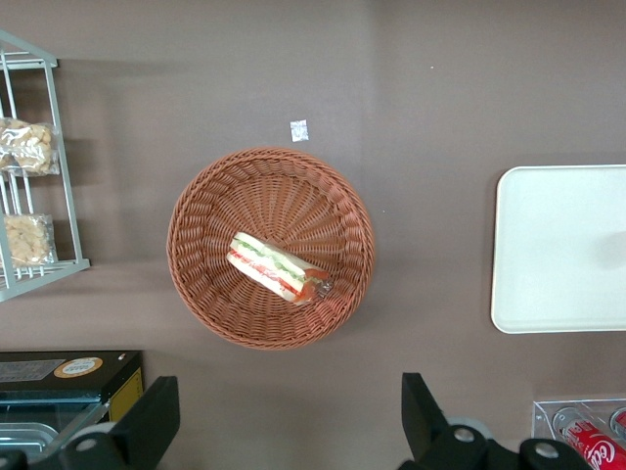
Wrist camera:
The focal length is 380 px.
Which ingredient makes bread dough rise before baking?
Yeast
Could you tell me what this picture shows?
A robot's view looking down on a grey-brown surface with food in a round wicker container, a pale tray to the right, a light-coloured rack of packaged items to the left, and red cans in the lower right corner.
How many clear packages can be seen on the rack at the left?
Two
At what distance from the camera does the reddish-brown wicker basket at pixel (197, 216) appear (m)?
The reddish-brown wicker basket at pixel (197, 216) is at a depth of 0.557 meters.
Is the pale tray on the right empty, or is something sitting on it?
The part of the tray in view is empty.
